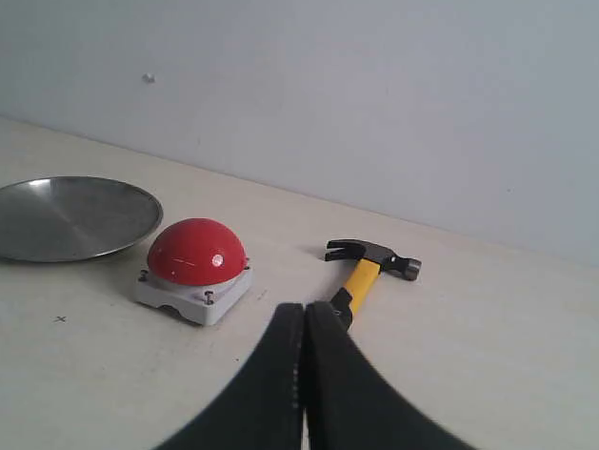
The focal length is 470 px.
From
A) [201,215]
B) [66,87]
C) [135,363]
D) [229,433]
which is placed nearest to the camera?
[229,433]

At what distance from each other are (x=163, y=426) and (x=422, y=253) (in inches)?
15.59

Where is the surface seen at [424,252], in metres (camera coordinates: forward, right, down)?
(0.622, 0.165, 0.036)

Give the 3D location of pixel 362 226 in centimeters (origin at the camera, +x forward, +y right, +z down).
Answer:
(66.4, 8.9, 0.2)

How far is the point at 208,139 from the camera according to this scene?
72.4cm

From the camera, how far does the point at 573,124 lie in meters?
0.57

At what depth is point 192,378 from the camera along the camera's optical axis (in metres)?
0.38

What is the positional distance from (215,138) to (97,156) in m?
0.19

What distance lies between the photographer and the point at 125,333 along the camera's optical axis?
40.8 cm

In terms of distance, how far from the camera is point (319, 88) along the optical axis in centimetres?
63.4

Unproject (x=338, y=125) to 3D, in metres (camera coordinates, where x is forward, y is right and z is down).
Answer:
(0.654, 0.055, -0.140)

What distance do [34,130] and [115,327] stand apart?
0.54 m

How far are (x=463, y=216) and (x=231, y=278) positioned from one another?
37.8 cm

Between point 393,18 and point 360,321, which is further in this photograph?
point 393,18

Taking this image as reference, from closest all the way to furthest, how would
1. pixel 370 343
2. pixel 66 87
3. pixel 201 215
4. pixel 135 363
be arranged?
pixel 135 363
pixel 370 343
pixel 201 215
pixel 66 87

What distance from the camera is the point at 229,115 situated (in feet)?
2.27

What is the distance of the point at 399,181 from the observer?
0.67 meters

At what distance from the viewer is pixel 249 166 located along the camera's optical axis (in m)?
0.73

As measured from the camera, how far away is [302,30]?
60.2 centimetres

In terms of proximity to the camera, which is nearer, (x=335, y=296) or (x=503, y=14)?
(x=335, y=296)

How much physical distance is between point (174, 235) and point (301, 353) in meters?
0.35

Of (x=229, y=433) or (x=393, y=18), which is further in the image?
(x=393, y=18)

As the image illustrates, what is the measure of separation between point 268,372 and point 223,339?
0.35m
